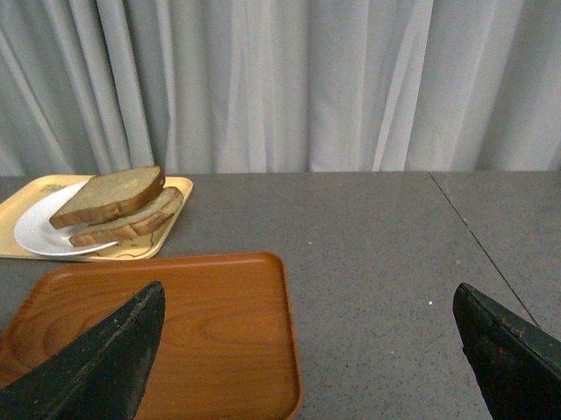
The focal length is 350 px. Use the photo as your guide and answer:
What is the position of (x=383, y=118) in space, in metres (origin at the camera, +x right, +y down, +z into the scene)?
(0.179, -0.168, 0.608)

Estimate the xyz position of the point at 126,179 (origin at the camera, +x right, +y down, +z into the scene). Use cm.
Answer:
(-22.2, -5.0, 50.1)

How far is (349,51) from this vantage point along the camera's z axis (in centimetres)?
53.3

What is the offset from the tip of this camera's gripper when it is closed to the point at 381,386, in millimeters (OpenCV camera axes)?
(88, 141, 227)

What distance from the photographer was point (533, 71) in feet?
1.892

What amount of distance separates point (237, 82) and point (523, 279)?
506 millimetres

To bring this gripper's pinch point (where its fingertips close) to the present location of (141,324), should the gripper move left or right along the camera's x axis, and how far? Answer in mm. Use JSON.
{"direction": "left", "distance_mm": 41}

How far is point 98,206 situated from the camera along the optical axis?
0.452 meters

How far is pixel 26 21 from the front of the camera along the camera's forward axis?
55.4 centimetres

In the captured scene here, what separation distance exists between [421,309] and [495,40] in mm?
459

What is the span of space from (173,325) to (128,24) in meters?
0.475

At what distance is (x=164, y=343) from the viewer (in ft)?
1.203

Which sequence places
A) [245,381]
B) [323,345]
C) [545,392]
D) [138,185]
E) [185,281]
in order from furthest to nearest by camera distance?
[138,185], [185,281], [323,345], [245,381], [545,392]

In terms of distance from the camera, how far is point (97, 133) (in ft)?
2.101

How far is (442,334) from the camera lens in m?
0.374

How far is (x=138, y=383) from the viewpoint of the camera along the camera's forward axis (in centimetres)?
8.4

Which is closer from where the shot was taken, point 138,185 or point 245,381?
point 245,381

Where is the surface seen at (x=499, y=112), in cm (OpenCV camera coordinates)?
(40.7, -19.0, 64.5)

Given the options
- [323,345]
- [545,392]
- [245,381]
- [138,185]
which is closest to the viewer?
[545,392]

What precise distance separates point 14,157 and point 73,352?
0.812 metres

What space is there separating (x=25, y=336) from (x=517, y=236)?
0.654m

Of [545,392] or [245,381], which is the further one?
[245,381]

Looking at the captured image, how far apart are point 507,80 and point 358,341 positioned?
0.547m

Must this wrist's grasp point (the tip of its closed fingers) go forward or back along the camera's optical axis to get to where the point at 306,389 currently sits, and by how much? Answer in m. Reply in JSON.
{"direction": "forward", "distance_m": 0.225}

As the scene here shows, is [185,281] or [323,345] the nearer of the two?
[323,345]

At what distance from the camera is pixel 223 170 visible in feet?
2.263

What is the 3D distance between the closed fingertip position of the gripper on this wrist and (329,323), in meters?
0.307
